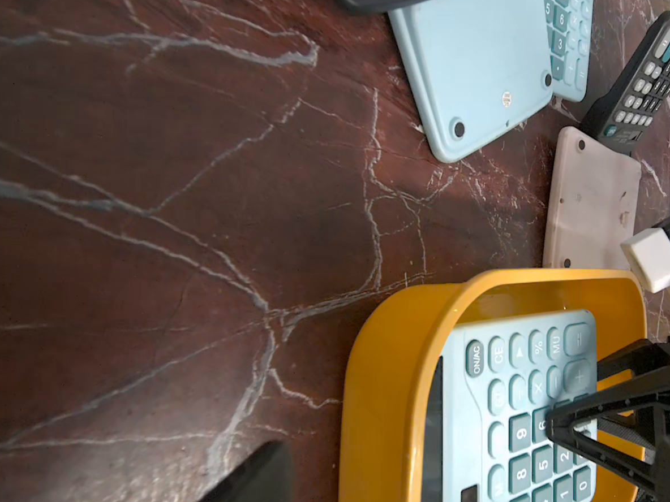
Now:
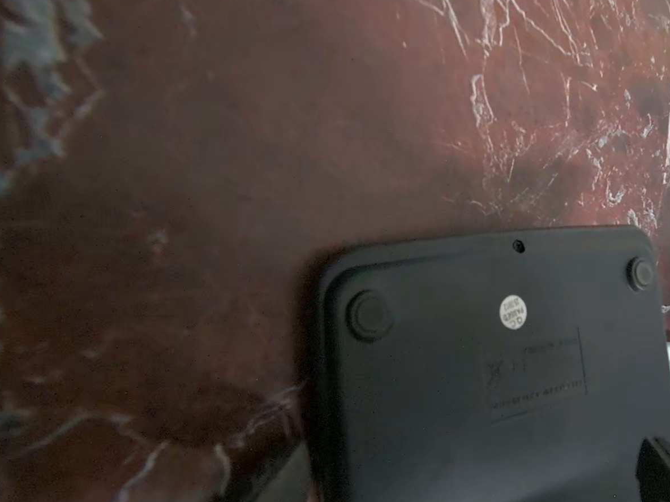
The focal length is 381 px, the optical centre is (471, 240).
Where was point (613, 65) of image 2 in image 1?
out of view
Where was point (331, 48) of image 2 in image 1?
out of view
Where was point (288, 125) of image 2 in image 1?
out of view
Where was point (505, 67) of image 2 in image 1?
out of view
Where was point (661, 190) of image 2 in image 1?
out of view
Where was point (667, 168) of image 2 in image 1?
out of view
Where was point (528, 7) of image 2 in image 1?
out of view
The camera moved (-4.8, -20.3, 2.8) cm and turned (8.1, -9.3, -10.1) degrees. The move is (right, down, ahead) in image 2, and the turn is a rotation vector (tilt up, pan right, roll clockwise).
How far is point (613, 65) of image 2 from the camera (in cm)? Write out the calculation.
Same point in image 1: out of view, so can't triangulate
Estimated depth ≈ 19.3 cm
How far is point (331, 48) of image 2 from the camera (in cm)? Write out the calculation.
Same point in image 1: out of view, so can't triangulate
Estimated depth ≈ 10.2 cm
